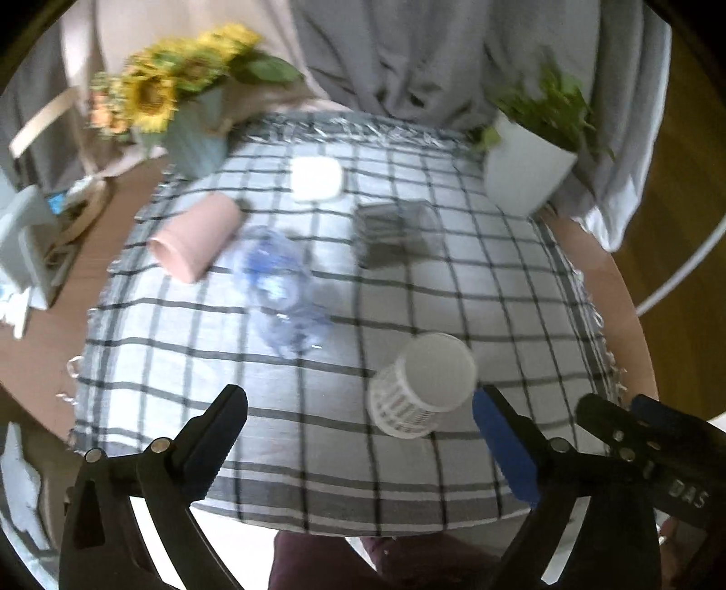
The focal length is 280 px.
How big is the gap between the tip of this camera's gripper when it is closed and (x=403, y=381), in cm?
4.3

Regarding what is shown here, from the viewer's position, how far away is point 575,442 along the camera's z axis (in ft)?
0.722

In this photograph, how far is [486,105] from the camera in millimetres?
417

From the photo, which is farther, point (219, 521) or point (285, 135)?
point (219, 521)

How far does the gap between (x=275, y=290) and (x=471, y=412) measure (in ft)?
0.691

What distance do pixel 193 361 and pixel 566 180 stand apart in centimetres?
65.6

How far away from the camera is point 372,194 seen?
15.17 inches

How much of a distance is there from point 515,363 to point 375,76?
0.495 metres

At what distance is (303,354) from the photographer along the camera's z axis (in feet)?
0.855

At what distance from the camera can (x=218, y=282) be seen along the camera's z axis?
0.293 metres

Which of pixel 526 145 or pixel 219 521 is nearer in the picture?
pixel 526 145

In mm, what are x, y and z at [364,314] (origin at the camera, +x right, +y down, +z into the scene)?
(5, 7, 286)

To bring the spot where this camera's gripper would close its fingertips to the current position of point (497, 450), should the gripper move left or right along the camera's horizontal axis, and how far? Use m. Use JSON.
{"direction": "right", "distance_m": 0.051}

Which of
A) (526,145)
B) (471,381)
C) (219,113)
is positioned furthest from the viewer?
(219,113)

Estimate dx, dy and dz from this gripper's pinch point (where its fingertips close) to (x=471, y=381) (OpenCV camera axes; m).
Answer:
(0.072, 0.012, 0.034)

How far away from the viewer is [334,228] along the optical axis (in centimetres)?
34.5

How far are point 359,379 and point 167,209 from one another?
397 millimetres

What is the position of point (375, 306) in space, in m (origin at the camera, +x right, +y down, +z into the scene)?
(0.017, -0.002, 0.292)

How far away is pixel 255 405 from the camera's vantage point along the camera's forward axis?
0.232 meters

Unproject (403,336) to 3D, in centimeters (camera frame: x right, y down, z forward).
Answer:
(4.5, 2.9, 27.7)

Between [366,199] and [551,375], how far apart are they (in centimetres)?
33.7

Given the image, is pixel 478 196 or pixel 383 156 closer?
pixel 478 196

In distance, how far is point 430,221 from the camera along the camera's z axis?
294 mm

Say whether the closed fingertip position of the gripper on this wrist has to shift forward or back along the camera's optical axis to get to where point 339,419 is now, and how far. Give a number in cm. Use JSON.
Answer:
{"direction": "forward", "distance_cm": 10.2}

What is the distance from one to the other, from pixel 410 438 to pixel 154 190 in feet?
1.899

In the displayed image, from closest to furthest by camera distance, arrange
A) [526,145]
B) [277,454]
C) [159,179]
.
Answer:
[277,454], [526,145], [159,179]

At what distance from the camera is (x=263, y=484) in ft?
0.645
